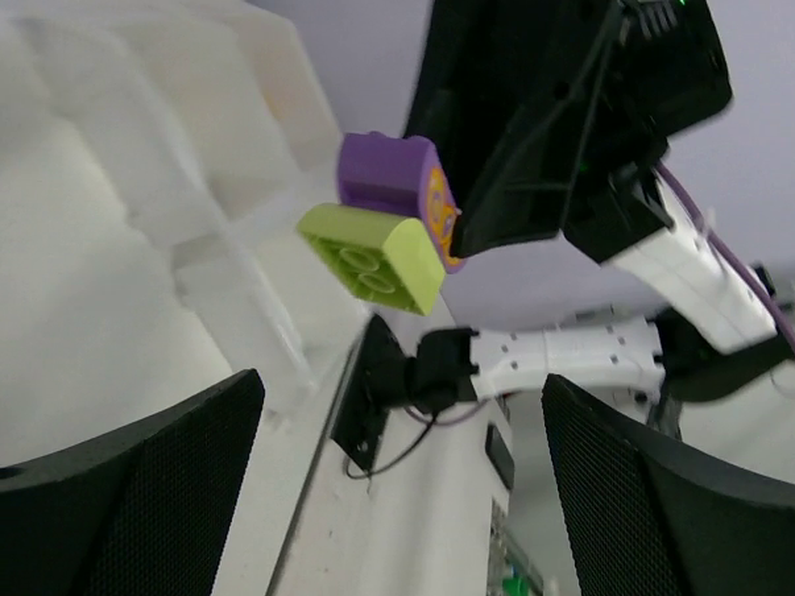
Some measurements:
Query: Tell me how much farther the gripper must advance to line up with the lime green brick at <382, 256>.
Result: That'd be 2.9 centimetres.
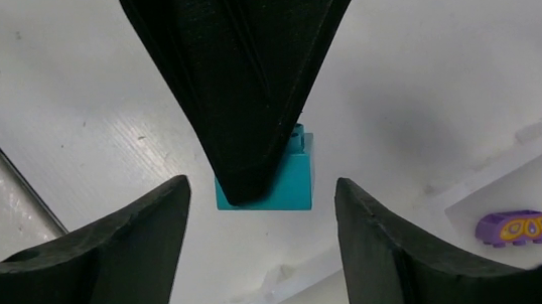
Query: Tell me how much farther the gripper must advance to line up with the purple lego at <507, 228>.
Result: That'd be 6.0 centimetres.
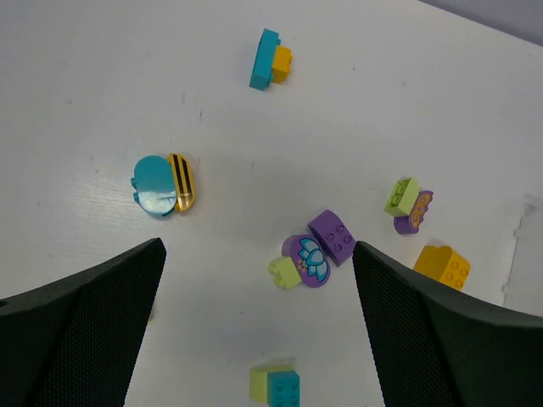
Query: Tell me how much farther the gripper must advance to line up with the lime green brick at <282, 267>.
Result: That'd be 10.2 centimetres.
